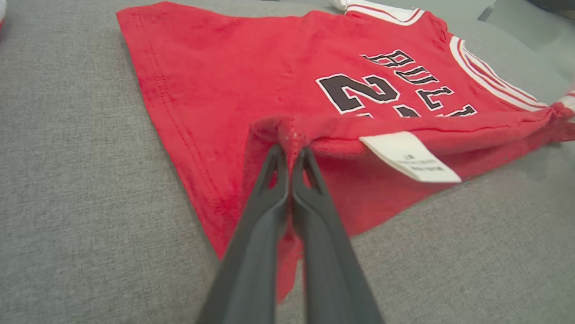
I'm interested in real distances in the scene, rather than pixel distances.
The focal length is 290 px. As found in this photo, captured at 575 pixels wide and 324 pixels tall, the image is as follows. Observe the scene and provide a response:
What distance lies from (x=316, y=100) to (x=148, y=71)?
0.131m

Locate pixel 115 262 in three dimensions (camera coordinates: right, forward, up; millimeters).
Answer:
(-82, 138, -48)

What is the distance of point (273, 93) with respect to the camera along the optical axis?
228 millimetres

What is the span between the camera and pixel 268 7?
313 mm

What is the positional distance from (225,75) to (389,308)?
0.193 metres

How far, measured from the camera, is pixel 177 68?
0.213 metres

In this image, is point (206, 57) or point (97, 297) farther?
point (206, 57)

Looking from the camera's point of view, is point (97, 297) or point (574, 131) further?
point (574, 131)

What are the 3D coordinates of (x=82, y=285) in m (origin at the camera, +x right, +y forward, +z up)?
(-0.092, 0.130, -0.056)

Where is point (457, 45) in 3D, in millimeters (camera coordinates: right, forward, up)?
(224, 368, 153)

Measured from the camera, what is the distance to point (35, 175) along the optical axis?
14.5 cm

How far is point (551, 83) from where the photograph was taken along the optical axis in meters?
0.438

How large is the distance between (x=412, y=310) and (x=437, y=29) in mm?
357

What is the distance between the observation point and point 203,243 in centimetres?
15.4

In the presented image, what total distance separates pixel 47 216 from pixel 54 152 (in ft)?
0.122

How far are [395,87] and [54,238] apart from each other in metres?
0.285

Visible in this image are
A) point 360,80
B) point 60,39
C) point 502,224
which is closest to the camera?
point 60,39

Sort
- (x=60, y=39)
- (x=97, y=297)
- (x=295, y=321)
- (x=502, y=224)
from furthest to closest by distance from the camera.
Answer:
(x=502, y=224) → (x=60, y=39) → (x=295, y=321) → (x=97, y=297)

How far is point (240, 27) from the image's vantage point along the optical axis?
0.263m

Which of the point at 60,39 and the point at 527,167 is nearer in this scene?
the point at 60,39

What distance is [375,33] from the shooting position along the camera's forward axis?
1.117 feet

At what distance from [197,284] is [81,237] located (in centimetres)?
6.0

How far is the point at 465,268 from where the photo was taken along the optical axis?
0.651 ft
